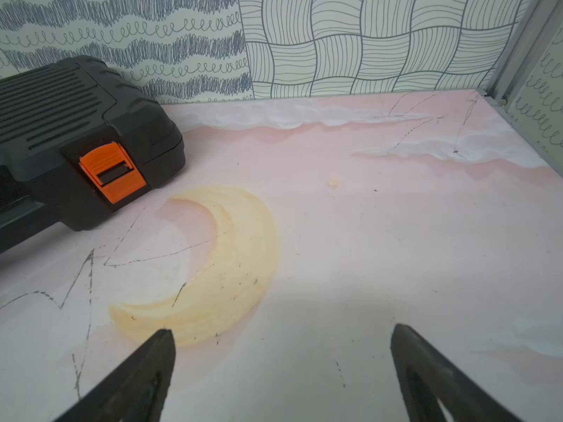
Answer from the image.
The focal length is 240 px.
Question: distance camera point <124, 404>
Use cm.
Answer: 6.9 centimeters

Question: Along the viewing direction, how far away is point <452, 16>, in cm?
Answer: 31.8 centimeters

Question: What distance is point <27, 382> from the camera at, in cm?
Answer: 15.8 centimeters

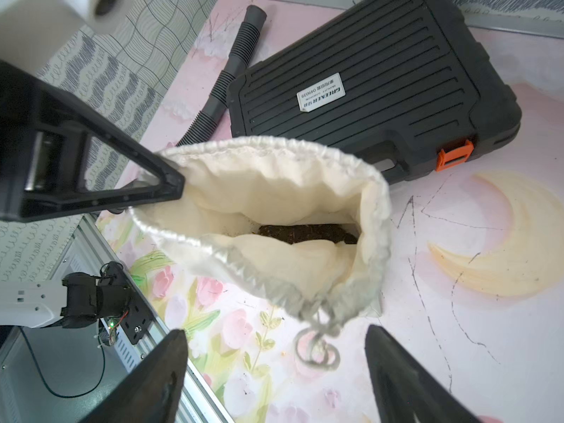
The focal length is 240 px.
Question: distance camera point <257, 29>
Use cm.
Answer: 51.4 centimeters

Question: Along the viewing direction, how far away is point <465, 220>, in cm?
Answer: 33.0 centimeters

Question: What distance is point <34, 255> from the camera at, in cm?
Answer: 62.8 centimeters

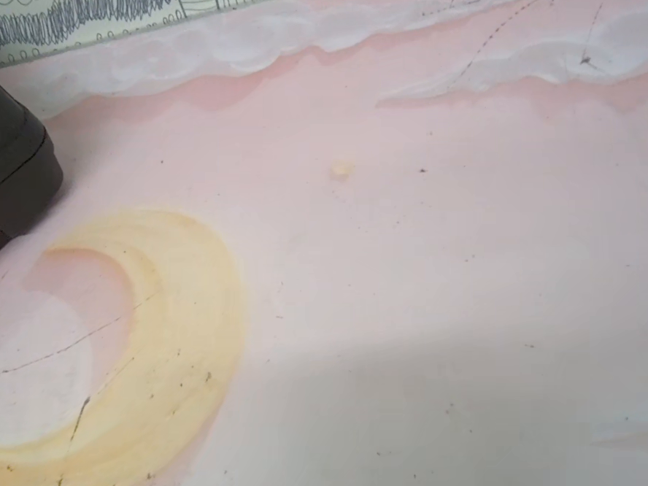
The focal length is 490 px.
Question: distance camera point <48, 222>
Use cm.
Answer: 28.4 centimeters

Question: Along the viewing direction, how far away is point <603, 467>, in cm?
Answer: 17.2 centimeters

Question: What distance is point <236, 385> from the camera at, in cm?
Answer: 20.7 centimeters

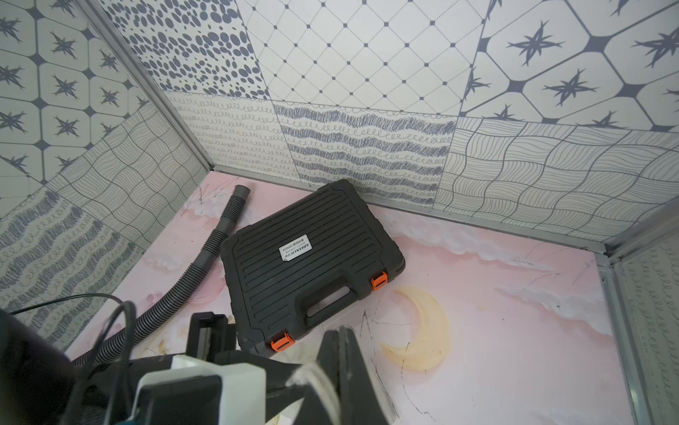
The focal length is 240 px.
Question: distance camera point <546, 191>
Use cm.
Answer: 49.6 centimeters

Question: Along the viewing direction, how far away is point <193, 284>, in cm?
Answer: 58.8 centimeters

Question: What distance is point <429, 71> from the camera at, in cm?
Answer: 40.0 centimeters

